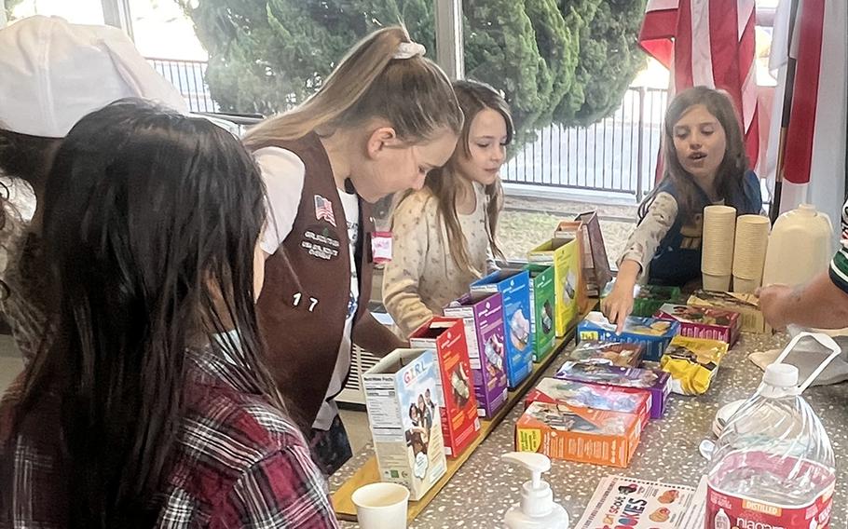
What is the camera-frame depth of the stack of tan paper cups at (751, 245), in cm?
180.8
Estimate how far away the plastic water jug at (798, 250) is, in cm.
169.5
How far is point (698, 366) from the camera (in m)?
1.44
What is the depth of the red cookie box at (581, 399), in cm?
129.0
